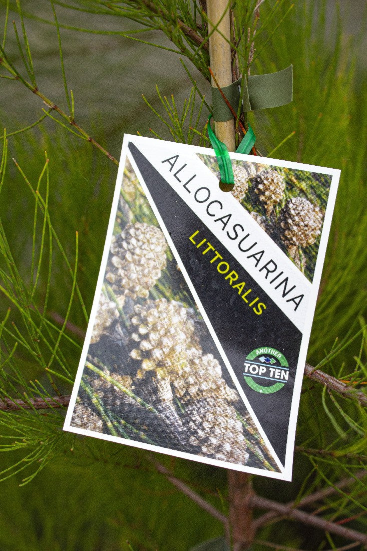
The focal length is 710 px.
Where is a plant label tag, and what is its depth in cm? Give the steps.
Position in the image: (204, 306)
Edges: (179, 455), (232, 154)
Size in the image = √((232 - 179)² + (455 - 154)²) = 306 px
True size ≈ 12.0 cm
Depth = focal length · true size / size in the image = 710 · 12.0 / 306 = 27.8 cm
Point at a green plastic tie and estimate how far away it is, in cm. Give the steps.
Position in the image: (225, 155)
Edges: (212, 115), (224, 191)
Size in the image = √((224 - 212)² + (191 - 115)²) = 77 px
True size ≈ 3.0 cm
Depth = focal length · true size / size in the image = 710 · 3.0 / 77 = 27.7 cm
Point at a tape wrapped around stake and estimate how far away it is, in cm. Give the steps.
Position in the image: (254, 93)
Edges: (213, 106), (292, 81)
Size in the image = √((292 - 213)² + (106 - 81)²) = 83 px
True size ≈ 3.3 cm
Depth = focal length · true size / size in the image = 710 · 3.3 / 83 = 28.2 cm
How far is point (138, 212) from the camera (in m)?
0.282
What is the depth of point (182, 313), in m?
0.280
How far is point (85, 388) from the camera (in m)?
0.278
